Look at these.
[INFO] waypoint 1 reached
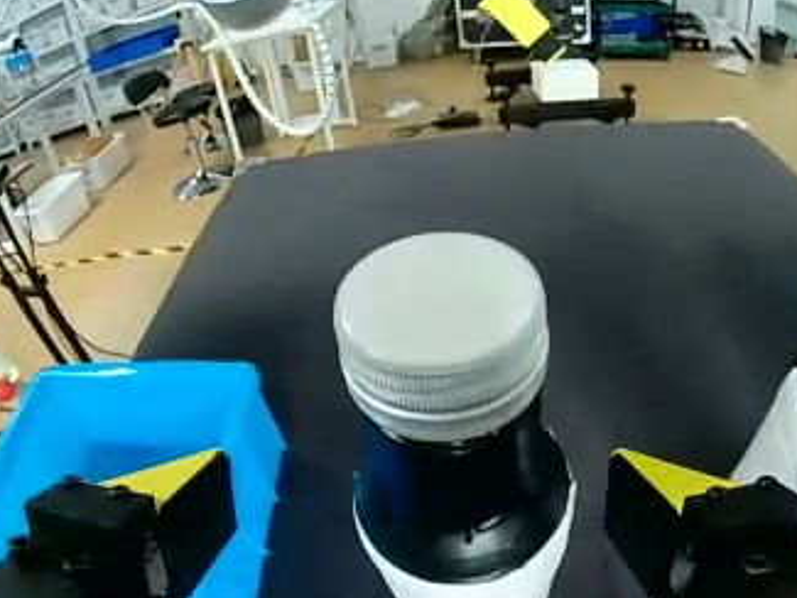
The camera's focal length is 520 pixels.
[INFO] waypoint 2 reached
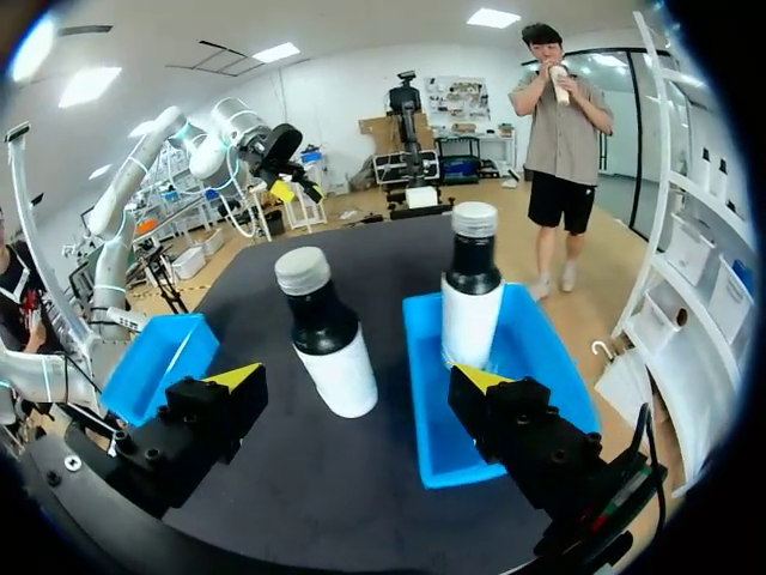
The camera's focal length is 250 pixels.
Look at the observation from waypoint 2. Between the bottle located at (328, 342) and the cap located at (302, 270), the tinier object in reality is the cap.
